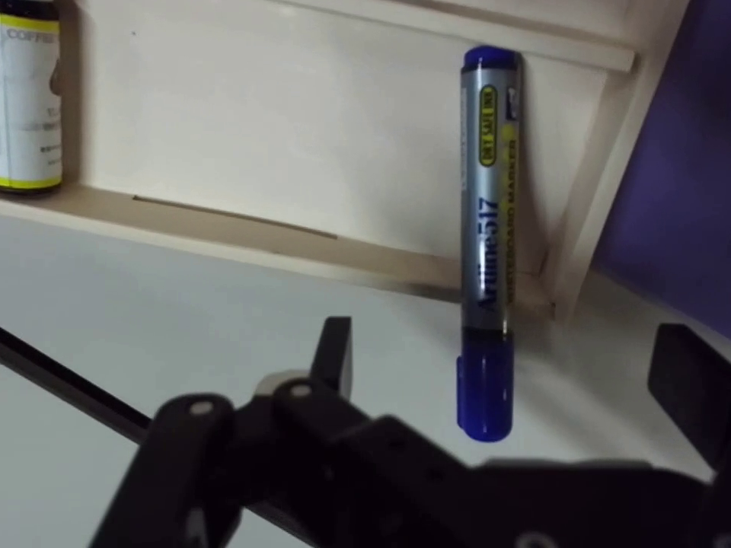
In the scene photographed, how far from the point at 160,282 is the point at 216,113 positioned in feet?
0.260

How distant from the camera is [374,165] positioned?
204 millimetres

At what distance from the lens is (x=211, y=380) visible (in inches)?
10.31

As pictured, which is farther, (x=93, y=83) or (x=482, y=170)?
(x=93, y=83)

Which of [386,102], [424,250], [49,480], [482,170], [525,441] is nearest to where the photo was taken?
[482,170]

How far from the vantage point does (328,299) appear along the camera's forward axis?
236 millimetres

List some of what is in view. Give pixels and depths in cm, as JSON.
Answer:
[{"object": "inner divider", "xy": [564, 47], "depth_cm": 16.0}, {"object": "wooden board", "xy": [245, 115], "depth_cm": 20.2}, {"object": "labelled bottle", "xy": [20, 98], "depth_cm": 18.8}, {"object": "table", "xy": [138, 304], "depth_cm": 24.7}, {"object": "pen", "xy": [487, 243], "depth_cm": 17.5}]

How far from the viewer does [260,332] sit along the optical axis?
0.247 m

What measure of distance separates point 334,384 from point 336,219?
100 millimetres

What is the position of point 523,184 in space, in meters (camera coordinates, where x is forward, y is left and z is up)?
(0.200, -0.058, 0.033)

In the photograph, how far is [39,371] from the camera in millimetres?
270

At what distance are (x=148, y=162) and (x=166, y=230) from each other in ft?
0.100

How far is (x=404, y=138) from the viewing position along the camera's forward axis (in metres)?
0.199

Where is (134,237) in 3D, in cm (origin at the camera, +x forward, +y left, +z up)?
(20.2, 8.1, 1.3)

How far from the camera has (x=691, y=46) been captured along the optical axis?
17.7cm

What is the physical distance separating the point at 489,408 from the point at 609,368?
3.28 inches

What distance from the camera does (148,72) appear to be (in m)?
0.200

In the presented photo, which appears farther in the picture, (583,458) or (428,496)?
(583,458)
